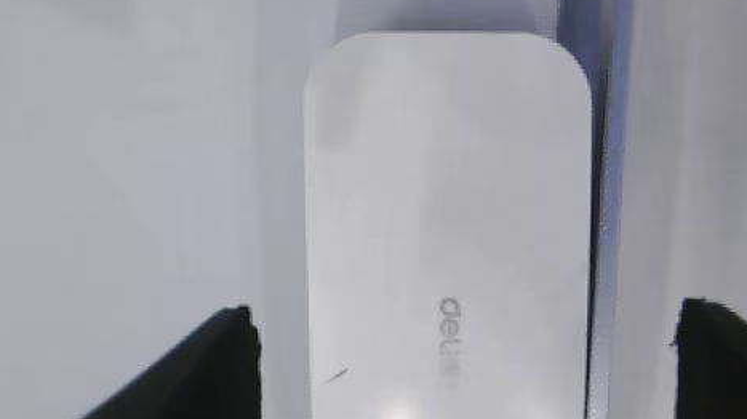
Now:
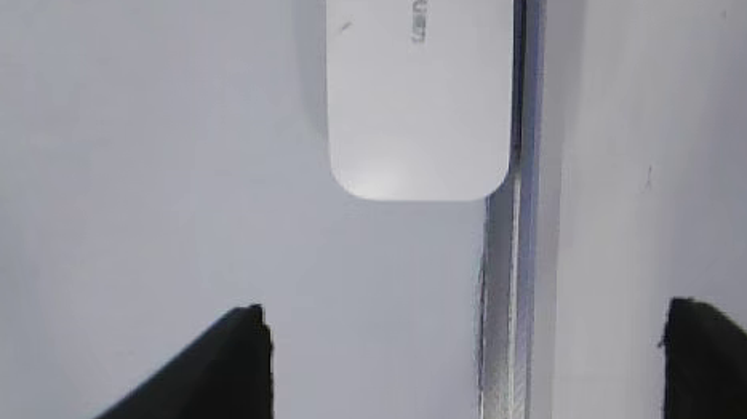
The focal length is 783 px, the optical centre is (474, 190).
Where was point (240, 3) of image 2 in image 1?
[185, 281]
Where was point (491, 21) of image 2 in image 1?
[559, 361]
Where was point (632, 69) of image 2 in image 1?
hidden
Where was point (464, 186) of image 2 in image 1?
out of view
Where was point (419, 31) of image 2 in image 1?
[451, 378]
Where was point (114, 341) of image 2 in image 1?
out of view
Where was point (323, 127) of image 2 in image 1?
out of view
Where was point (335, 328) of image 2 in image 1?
out of view
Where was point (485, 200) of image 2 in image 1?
out of view
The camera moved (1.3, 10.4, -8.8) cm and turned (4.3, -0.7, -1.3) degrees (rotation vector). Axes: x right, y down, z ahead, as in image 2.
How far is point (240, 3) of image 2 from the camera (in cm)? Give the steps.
In image 1: (185, 281)
Lens distortion: small
Without the rotation = (185, 281) rotated by (-4.3, 0.7, 1.3) degrees = (190, 334)
Shift in y = 334 - 3 = 331 px
Pixels from centre = 334 - 190 = 144 px
Depth = (focal length * move down - pixels from centre * move ahead) / shift = (783 * 10.4 - 144 * (-8.8)) / 331 = (8143.2 - (-1267.2)) / 331 = 9410.4 / 331 = 28.4 cm
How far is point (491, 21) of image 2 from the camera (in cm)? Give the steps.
In image 1: (559, 361)
Lens distortion: small
Without the rotation = (559, 361) rotated by (-4.3, 0.7, 1.3) degrees = (566, 426)
Shift in y = 426 - 21 = 405 px
Pixels from centre = 426 - 190 = 236 px
Depth = (focal length * move down - pixels from centre * move ahead) / shift = (783 * 10.4 - 236 * (-8.8)) / 405 = (8143.2 - (-2076.8)) / 405 = 10220 / 405 = 25.2 cm
